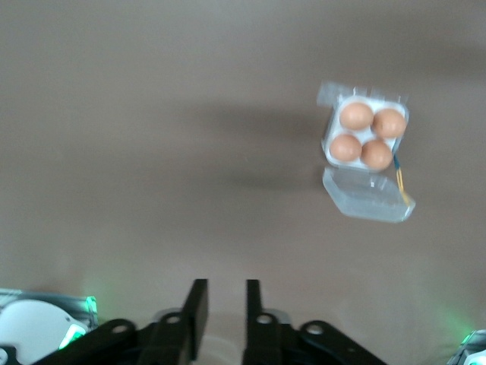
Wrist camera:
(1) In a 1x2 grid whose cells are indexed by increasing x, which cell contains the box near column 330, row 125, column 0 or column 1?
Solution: column 1
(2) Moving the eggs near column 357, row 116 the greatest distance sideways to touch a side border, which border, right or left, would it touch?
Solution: left
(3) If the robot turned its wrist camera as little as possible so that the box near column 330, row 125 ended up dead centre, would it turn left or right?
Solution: right
